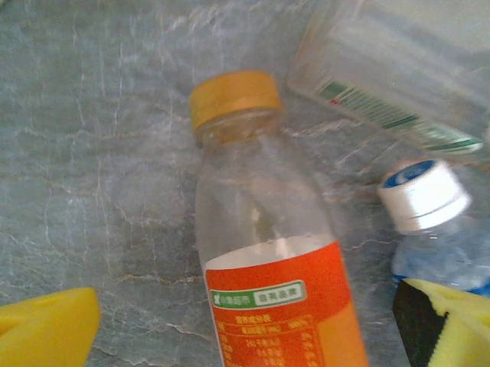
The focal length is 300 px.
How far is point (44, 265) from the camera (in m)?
0.15
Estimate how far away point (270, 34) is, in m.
0.16
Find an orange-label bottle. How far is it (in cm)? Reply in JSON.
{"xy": [285, 313], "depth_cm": 9.9}
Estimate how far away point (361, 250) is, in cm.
16.4
